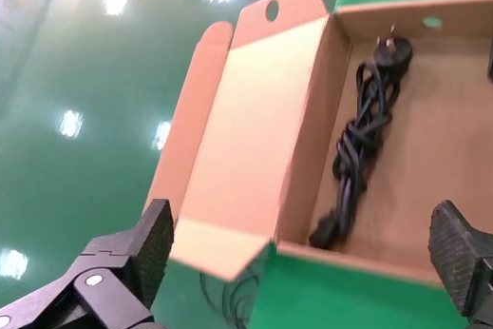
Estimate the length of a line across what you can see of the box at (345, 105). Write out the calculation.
Actual span ~ 23.7 cm
Endpoints: (331, 263), (354, 6)
Span in the image = sqrt((354 - 331)**2 + (263 - 6)**2) = 258 px
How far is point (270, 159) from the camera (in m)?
0.435
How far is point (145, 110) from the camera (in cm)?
56.6
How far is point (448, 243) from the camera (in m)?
0.142
